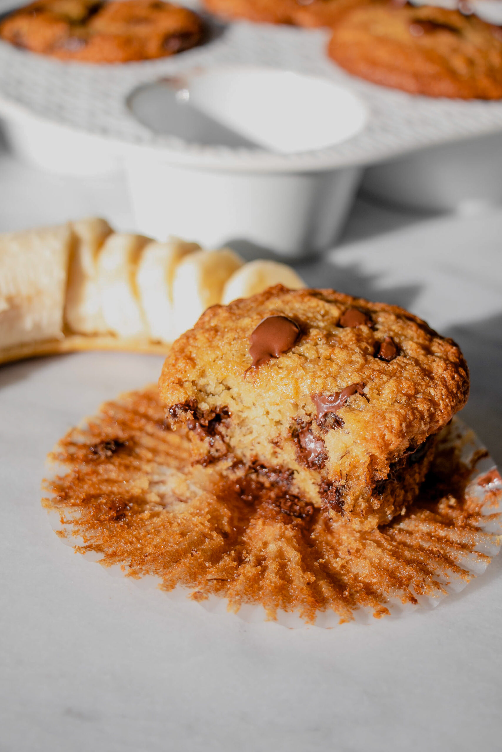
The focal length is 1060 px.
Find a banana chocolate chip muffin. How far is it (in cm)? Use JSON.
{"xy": [318, 398], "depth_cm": 22.9}
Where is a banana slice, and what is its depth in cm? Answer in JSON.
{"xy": [86, 277], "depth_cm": 29.1}
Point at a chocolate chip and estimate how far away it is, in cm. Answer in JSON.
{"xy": [272, 338], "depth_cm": 23.4}
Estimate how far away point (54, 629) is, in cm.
22.0
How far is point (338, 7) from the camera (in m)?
0.414
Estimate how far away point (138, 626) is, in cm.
22.0
